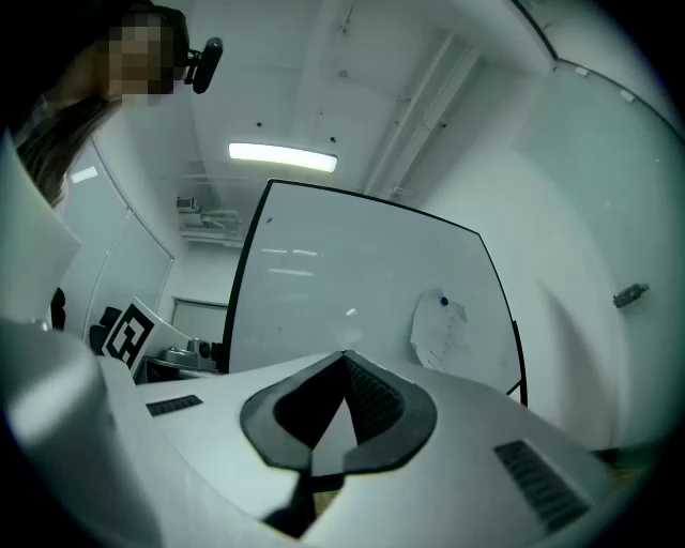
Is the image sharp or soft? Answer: Somewhat soft and grainy.
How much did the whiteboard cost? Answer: Can't tell from the photo.
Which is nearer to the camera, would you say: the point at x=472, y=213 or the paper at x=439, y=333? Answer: The paper at x=439, y=333.
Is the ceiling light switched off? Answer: No, the ceiling light is on.
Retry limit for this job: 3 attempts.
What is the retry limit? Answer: 3 attempts.
